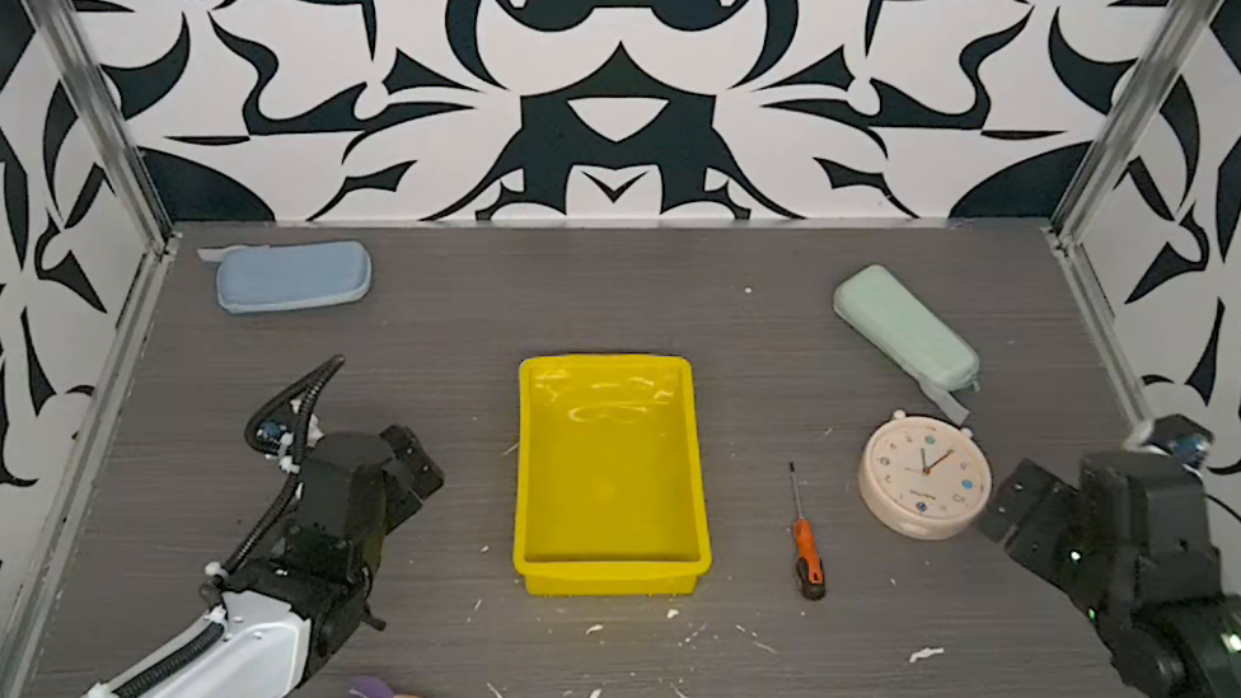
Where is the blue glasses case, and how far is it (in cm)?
(291, 275), 114.6 cm
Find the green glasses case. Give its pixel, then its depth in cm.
(883, 305), 112.7 cm
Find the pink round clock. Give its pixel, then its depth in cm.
(921, 477), 98.0 cm
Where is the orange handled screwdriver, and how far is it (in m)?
(810, 574), 0.914 m
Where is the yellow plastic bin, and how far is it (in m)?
(610, 497), 0.993 m
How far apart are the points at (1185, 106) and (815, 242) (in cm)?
42.9
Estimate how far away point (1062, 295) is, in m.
1.196
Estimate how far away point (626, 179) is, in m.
1.236
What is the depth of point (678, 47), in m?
1.088
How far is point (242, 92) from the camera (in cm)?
112.8
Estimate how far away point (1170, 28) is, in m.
1.039
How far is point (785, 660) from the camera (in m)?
0.891
